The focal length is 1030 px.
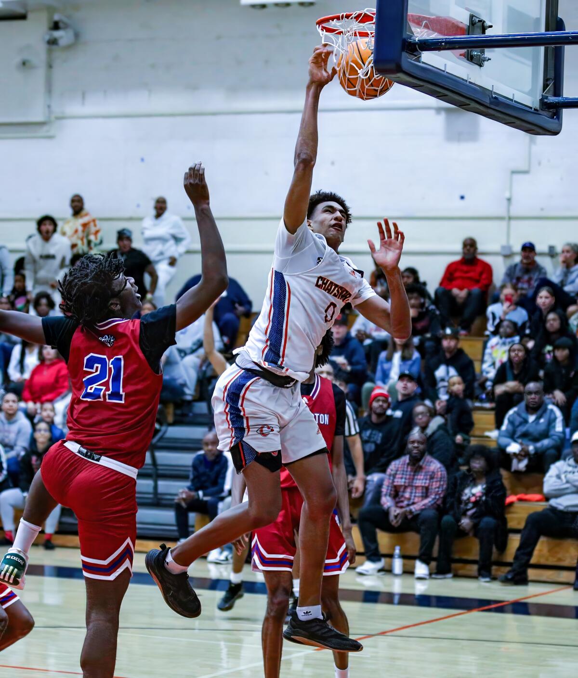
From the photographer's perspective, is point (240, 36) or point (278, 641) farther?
point (240, 36)

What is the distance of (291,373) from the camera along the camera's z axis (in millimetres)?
4992

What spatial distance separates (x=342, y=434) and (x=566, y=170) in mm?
10758

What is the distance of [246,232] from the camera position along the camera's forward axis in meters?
17.5

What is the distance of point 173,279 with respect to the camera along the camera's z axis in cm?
1762

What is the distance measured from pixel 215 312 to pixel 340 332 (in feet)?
8.63

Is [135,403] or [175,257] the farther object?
[175,257]

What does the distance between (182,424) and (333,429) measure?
850 centimetres

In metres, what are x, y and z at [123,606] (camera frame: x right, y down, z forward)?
(-1.44, 2.34, 8.99)

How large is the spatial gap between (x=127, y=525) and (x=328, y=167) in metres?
13.1

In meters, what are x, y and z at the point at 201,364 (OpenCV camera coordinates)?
(-1.29, 0.38, 15.12)

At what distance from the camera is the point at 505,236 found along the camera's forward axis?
52.7 ft

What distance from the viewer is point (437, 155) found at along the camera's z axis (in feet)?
54.1

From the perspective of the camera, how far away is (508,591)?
10.2m

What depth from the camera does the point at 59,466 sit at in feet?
15.1

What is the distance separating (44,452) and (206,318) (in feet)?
19.5

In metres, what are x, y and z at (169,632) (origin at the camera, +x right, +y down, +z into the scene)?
(-0.92, 2.25, 7.89)

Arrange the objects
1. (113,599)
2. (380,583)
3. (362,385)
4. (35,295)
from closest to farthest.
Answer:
(113,599) → (380,583) → (362,385) → (35,295)

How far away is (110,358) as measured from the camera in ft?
15.1

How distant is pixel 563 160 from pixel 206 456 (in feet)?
25.0

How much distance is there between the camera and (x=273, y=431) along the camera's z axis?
4.99 meters

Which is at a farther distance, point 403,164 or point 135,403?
point 403,164

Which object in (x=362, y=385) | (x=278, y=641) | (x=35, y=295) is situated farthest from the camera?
(x=35, y=295)
